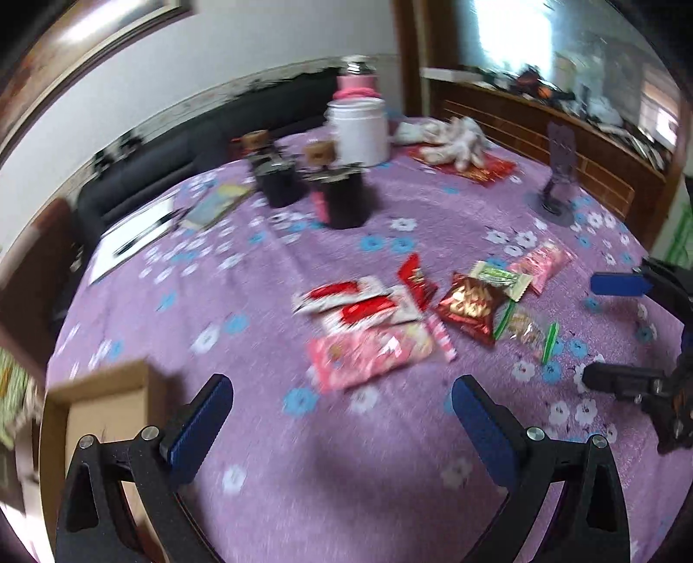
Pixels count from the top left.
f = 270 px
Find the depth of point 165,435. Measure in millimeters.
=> Its depth is about 60 mm.
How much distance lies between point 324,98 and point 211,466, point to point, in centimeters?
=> 154.5 cm
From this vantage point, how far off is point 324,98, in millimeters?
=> The depth is 1129 mm.
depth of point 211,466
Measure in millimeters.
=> It's roughly 141 mm from the lens.
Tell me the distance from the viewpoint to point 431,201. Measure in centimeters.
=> That's 28.9 cm.
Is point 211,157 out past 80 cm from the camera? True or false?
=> true
